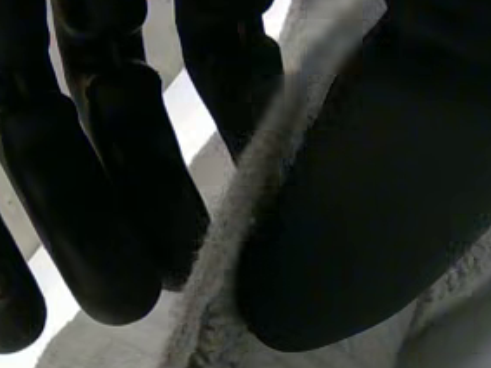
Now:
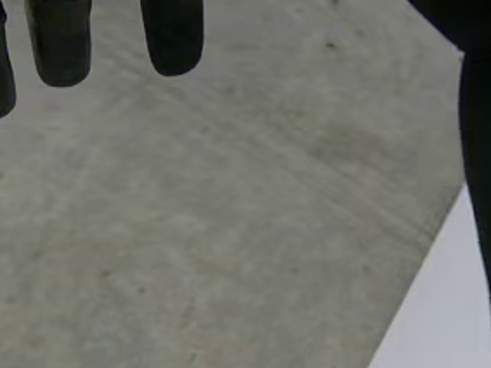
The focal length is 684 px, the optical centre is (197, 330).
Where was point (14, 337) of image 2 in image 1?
out of view
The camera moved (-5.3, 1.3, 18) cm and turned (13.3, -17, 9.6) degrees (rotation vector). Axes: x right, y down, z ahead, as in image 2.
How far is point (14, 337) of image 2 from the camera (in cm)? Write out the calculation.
In image 1: out of view, so can't triangulate
Depth ≈ 49.6 cm
